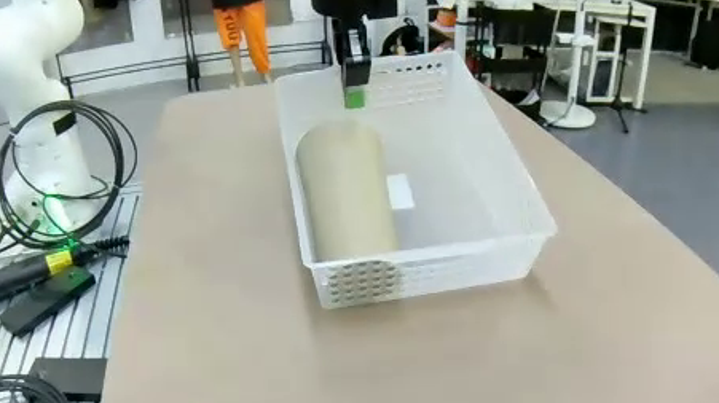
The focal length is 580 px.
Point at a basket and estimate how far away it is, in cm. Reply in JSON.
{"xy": [474, 223], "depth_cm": 62.0}
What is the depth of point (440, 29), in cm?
321.6
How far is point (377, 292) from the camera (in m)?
0.494
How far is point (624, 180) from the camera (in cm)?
258.2
